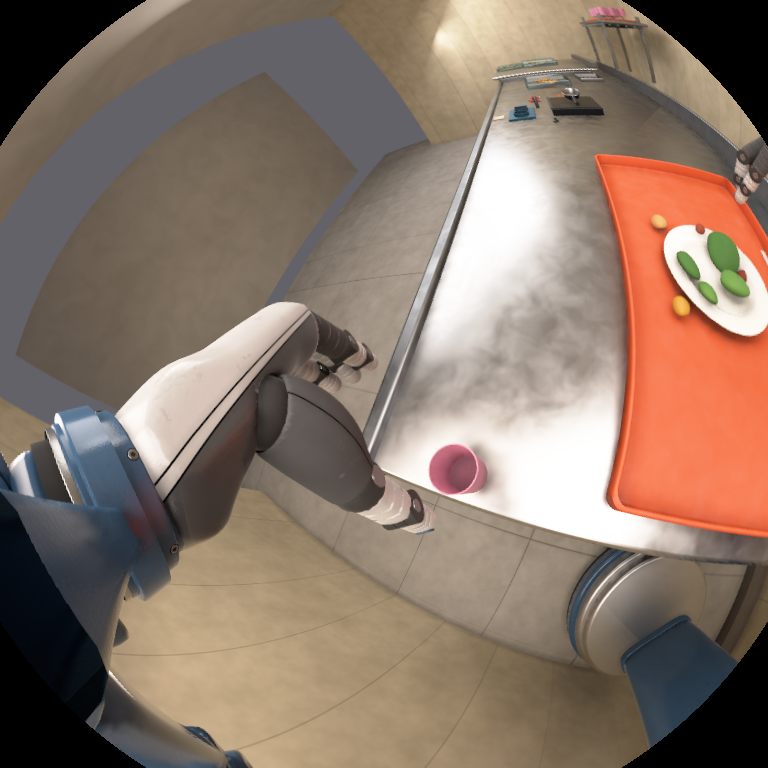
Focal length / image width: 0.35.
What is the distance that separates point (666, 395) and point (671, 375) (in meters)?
0.036

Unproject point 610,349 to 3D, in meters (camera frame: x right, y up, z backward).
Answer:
(0.365, 0.056, -0.329)

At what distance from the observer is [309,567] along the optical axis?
1140mm

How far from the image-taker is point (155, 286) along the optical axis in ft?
7.274

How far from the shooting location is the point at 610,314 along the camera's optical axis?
344 mm

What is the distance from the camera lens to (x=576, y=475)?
0.990 feet

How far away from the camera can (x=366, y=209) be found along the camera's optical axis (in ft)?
9.955

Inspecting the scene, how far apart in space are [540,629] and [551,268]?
139.8cm

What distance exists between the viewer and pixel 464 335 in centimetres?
49.5

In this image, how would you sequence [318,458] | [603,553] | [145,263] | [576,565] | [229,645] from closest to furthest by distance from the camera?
[318,458] → [229,645] → [603,553] → [576,565] → [145,263]

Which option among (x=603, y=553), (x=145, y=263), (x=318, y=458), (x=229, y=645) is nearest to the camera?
(x=318, y=458)

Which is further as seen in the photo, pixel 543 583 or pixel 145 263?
pixel 145 263

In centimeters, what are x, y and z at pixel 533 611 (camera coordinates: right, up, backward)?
(66.3, -100.9, -77.4)

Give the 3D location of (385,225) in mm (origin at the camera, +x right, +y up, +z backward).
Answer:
(16, 1699, -2580)

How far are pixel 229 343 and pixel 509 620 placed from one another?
1.446m

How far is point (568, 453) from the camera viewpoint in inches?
12.62

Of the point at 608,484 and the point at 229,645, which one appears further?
the point at 229,645

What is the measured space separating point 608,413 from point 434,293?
425 millimetres

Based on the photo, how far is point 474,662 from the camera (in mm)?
626

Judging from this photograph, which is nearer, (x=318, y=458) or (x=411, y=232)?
(x=318, y=458)

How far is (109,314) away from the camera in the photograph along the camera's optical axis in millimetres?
1827

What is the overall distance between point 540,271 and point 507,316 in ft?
0.430

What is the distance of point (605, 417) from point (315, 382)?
0.400 meters
